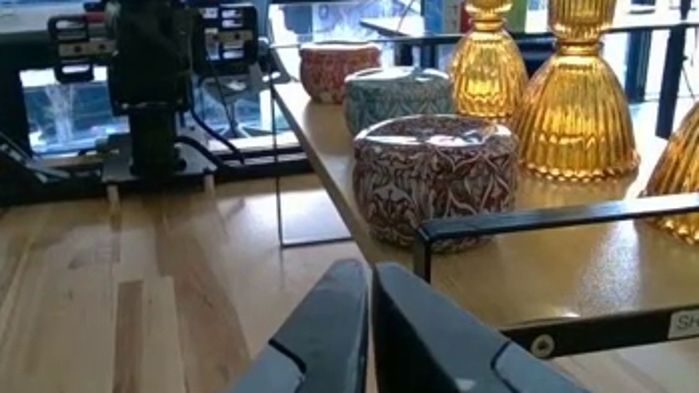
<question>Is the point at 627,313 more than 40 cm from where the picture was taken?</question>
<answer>no</answer>
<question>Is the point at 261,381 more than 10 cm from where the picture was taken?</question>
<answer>no</answer>
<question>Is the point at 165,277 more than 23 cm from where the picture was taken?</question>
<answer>yes</answer>
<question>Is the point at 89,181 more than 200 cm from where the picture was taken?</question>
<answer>no</answer>
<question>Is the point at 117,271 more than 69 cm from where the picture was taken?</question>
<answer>no</answer>
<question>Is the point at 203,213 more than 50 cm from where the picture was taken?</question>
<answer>yes</answer>
